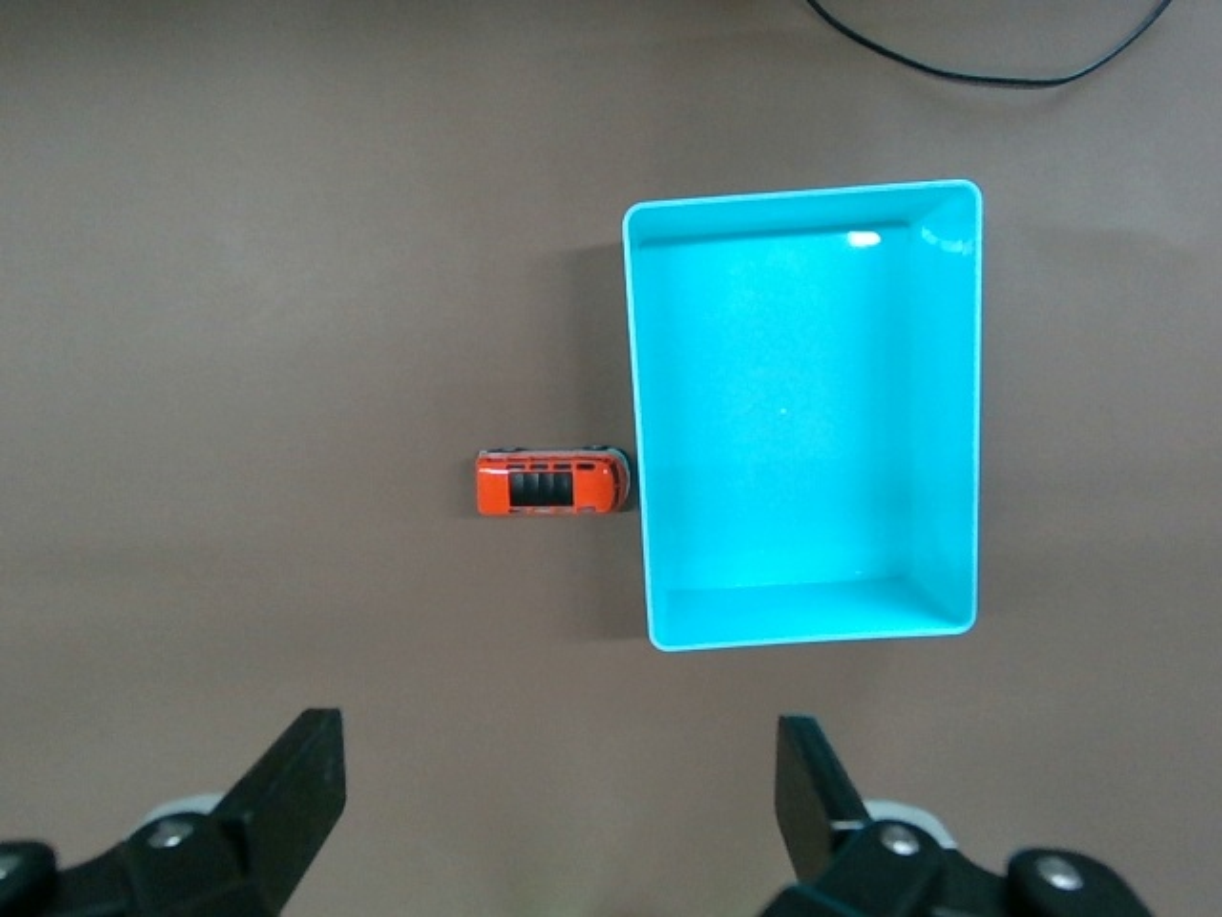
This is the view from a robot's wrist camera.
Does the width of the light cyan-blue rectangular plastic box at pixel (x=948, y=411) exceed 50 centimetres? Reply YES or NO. NO.
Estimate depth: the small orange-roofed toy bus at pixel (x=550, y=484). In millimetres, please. 576 millimetres.
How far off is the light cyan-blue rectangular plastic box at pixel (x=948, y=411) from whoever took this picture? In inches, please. 21.1 inches.
